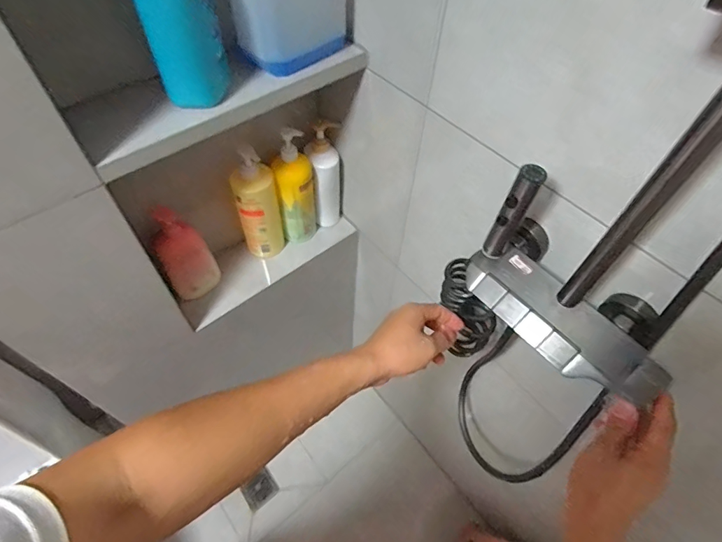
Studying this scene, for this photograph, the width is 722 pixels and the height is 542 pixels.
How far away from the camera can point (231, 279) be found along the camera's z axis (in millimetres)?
881

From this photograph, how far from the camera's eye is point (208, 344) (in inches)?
33.93

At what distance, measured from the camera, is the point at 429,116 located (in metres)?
0.72

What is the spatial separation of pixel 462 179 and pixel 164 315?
0.61 metres

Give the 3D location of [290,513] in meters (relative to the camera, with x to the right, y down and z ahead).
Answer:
(-0.222, 0.751, 1.350)

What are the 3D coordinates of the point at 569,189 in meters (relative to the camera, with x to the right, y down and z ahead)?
(0.240, -0.095, 0.495)

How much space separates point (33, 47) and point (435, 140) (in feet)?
1.93

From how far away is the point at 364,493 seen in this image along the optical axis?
1.37m

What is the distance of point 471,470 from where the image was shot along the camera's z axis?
4.368 ft

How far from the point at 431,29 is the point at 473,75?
0.10 m

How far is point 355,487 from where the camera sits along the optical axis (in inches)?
54.36

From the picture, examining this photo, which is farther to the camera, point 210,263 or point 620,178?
point 210,263

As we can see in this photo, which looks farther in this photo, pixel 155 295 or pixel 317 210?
pixel 317 210

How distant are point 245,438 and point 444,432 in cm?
112.4

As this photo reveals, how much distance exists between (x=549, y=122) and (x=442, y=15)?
0.640ft

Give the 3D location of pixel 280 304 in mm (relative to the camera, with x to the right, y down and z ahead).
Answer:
(-181, 73, 944)

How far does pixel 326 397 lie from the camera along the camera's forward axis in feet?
1.39

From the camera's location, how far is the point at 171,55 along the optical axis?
49.8 centimetres

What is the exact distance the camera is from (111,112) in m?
0.59

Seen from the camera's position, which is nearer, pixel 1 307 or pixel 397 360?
pixel 397 360

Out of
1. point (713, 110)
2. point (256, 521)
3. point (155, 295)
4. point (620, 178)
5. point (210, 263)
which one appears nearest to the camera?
point (713, 110)

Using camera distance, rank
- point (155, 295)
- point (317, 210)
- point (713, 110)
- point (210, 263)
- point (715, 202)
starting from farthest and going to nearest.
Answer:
point (317, 210)
point (210, 263)
point (155, 295)
point (715, 202)
point (713, 110)

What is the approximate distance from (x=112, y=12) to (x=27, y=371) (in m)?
0.85
